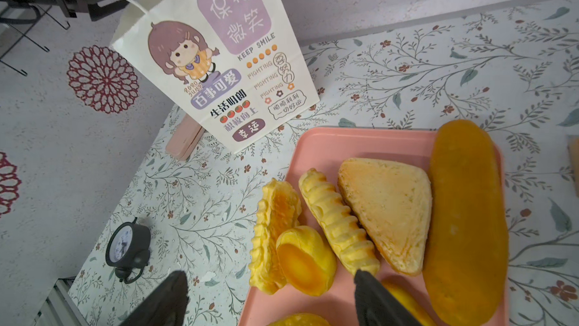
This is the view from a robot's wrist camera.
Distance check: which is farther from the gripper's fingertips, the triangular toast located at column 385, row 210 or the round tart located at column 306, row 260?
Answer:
the triangular toast
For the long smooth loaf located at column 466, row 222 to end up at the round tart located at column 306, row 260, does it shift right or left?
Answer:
left
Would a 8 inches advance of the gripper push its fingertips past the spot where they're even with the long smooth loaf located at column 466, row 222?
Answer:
yes
